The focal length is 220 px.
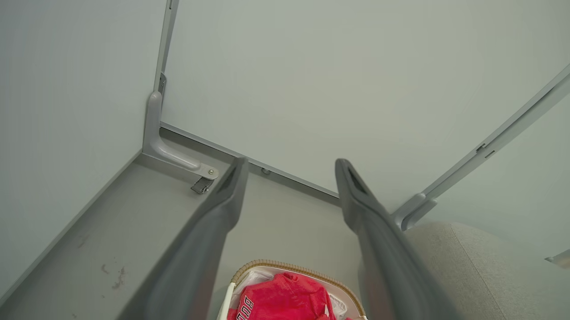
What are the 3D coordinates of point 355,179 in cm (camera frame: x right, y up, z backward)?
(2.8, -1.1, -8.9)

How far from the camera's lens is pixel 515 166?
728mm

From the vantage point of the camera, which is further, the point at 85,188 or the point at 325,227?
the point at 325,227

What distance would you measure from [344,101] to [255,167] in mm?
422

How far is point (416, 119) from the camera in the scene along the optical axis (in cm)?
64.2

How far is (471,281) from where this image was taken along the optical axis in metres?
0.42

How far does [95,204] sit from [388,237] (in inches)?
25.80

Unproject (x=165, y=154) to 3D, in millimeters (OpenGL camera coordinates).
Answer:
(-326, -5, -574)

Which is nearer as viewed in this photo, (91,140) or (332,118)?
(91,140)

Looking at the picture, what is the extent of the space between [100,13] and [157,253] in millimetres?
470

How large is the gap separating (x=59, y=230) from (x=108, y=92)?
10.13 inches

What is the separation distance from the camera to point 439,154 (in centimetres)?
71.2

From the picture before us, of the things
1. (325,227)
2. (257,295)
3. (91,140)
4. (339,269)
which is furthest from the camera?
(325,227)

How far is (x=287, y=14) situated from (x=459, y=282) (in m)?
0.70

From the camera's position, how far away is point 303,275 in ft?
1.48

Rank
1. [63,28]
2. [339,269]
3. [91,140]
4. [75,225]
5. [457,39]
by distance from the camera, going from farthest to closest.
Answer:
[339,269] > [457,39] > [75,225] > [91,140] > [63,28]

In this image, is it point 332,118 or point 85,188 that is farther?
point 332,118

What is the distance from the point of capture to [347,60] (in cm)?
55.1

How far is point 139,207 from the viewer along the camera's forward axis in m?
0.54

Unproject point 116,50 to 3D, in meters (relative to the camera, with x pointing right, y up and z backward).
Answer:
(-0.258, 0.156, -0.315)

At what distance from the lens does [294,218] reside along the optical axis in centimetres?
74.5

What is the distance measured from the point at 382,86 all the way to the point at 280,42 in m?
0.30

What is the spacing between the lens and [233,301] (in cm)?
39.0
